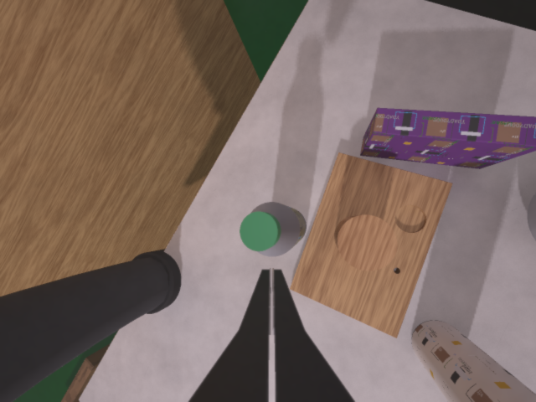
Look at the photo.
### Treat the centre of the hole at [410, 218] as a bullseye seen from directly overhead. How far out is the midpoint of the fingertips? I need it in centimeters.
14

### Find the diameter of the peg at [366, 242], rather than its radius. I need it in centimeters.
5

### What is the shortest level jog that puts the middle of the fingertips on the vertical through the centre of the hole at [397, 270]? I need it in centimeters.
12

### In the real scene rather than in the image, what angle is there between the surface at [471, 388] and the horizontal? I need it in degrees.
90

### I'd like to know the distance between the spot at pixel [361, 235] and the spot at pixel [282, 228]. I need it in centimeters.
8

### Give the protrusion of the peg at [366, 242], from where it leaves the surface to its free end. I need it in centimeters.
6

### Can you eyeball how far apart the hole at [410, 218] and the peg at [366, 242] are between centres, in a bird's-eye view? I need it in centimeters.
6

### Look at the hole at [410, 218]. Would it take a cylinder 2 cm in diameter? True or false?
True

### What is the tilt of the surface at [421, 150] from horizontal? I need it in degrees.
90

